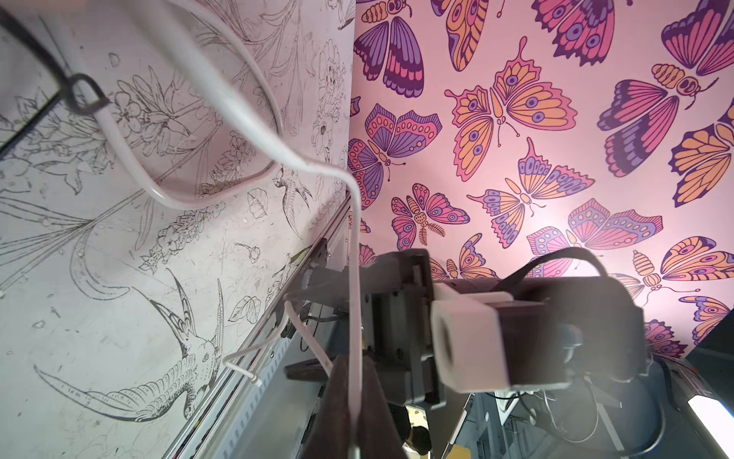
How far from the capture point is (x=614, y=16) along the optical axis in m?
0.43

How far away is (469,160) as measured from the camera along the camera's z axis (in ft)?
1.95

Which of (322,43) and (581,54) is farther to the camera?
(581,54)

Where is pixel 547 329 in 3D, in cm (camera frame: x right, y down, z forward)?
(8.0, 4.1, 10.6)

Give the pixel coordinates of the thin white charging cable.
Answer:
[355, 259]

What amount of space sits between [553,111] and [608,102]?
0.285 feet

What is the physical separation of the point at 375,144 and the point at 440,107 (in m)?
0.17

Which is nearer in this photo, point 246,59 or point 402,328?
point 402,328

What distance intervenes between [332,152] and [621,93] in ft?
1.79

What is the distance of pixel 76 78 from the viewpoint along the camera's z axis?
12.7cm

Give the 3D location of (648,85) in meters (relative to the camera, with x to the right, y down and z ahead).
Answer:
(0.522, -0.231, 0.456)

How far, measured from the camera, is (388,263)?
181 mm

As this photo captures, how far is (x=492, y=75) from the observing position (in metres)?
0.51

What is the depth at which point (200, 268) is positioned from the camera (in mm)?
231

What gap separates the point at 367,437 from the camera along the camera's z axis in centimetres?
6.0

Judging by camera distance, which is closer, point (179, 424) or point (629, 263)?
point (179, 424)

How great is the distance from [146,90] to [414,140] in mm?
535

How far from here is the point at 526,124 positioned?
53.3cm
